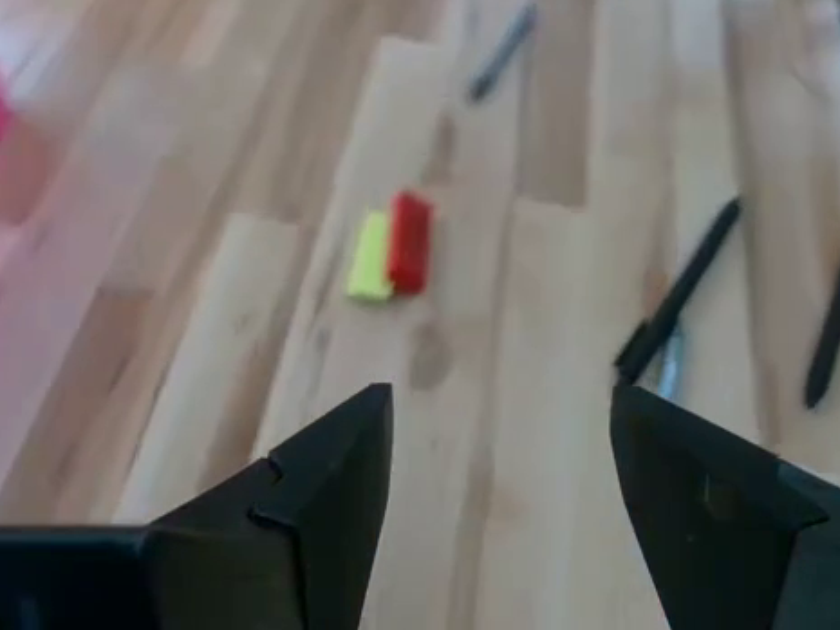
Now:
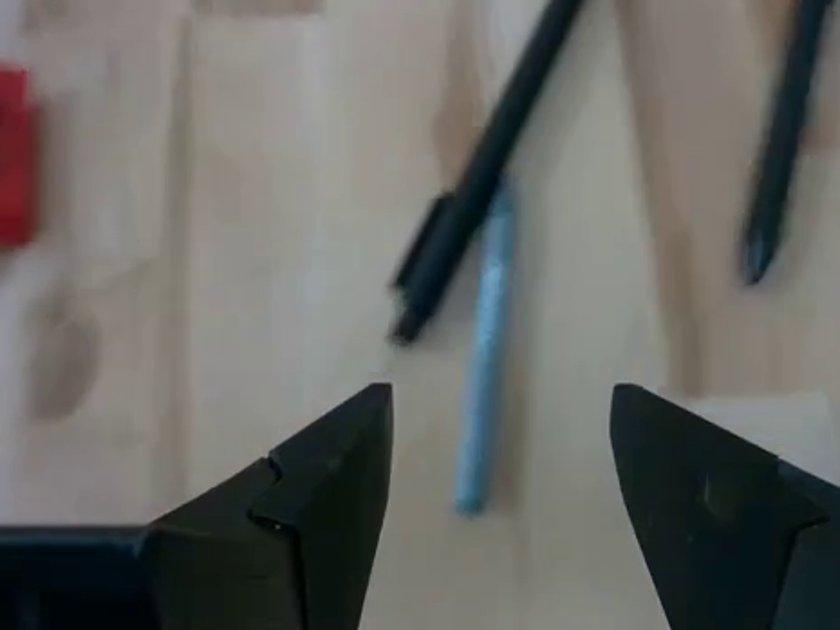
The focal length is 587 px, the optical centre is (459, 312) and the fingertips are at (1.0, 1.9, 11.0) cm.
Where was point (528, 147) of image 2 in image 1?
[692, 305]
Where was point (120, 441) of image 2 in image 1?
[458, 412]
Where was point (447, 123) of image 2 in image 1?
[646, 283]
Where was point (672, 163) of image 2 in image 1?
[769, 331]
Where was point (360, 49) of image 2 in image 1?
[603, 233]
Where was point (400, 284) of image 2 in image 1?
[618, 364]
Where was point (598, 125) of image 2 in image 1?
[729, 303]
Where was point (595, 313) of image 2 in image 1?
[722, 402]
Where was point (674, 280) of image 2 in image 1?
[766, 395]
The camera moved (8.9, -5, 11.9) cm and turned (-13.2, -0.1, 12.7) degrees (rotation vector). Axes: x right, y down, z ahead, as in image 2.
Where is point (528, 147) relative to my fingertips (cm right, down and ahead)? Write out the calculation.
Same point in image 1: (692, 305)
Lens distortion: small
With the camera's turn undone = (692, 305) rotated by (13.2, 0.1, -12.7) degrees = (680, 114)
Disparity in x = 680 - 528 = 152 px
Pixels from centre = 680 - 459 = 221 px
Depth = (focal length × move right - pixels from centre × move ahead) / disparity = (587 × 8.9 - 221 × 11.9) / 152 = (5224.3 - 2629.9) / 152 = 2594.4 / 152 = 17.1 cm
Right of the camera = (x - centre x) × depth / focal length = (528 - 459) × 17.1 / 587 = 2.0 cm
Down from the camera = (y - centre y) × depth / focal length = (147 - 312) × 17.1 / 587 = -4.8 cm
Offset = (right, down, depth) - fingertips = (2.0, -4.8, 17.1) - (1.0, 1.9, 11.0) = (1.0, -6.7, 6.1) cm
If I closed now, would that point be between the fingertips? no
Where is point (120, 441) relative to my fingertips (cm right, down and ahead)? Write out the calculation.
Same point in image 1: (458, 412)
Lens distortion: small
With the camera's turn undone = (458, 412) rotated by (13.2, 0.1, -12.7) degrees = (466, 275)
Disparity in x = 466 - 120 = 346 px
Pixels from centre = 466 - 459 = 7 px
Depth = (focal length × move right - pixels from centre × move ahead) / disparity = (587 × 8.9 - 7 × 11.9) / 346 = (5224.3 - 83.3) / 346 = 5141 / 346 = 14.9 cm
Right of the camera = (x - centre x) × depth / focal length = (120 - 459) × 14.9 / 587 = -8.6 cm
Down from the camera = (y - centre y) × depth / focal length = (441 - 312) × 14.9 / 587 = 3.3 cm
Offset = (right, down, depth) - fingertips = (-8.6, 3.3, 14.9) - (1.0, 1.9, 11.0) = (-9.6, 1.4, 3.9) cm
If I closed now, would that point be between the fingertips? no
